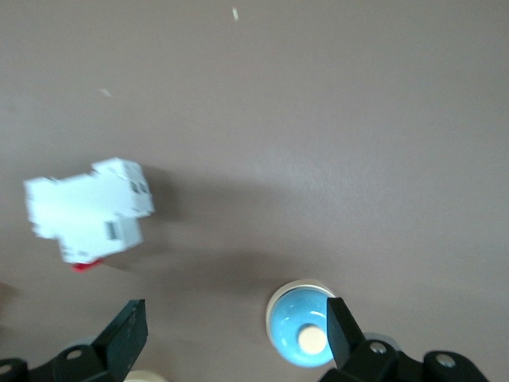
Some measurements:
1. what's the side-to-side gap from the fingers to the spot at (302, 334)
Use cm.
4.5 cm to the right
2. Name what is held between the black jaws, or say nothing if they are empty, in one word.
Nothing
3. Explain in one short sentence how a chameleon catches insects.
A chameleon catches insects by shooting out its long, sticky tongue.
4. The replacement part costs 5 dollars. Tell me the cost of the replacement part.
5 dollars
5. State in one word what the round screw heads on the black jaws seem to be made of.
Metal
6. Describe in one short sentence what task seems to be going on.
A gripper seems to be moving over a few small objects on a flat grey surface, perhaps to pick one up.
